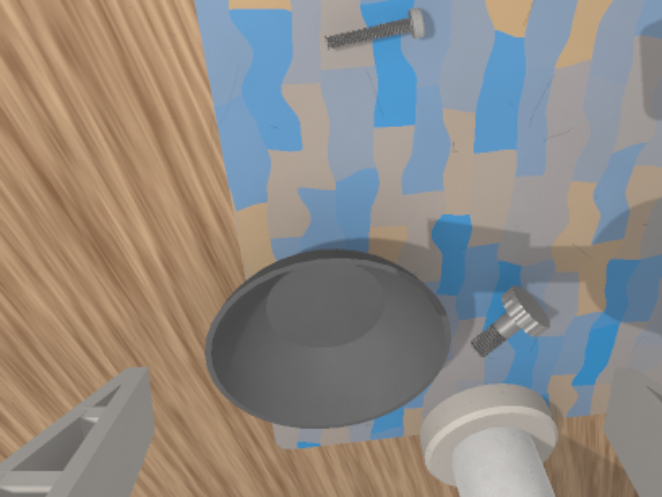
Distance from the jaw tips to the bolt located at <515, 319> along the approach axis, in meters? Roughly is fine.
0.17 m
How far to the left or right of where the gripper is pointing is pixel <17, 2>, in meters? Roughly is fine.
0.13 m to the left
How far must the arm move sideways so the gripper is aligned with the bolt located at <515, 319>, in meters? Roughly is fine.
0.08 m to the right
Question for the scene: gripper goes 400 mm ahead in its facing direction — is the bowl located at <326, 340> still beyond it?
no
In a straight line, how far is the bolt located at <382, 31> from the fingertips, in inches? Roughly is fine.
6 in
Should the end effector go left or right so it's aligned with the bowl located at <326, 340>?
left
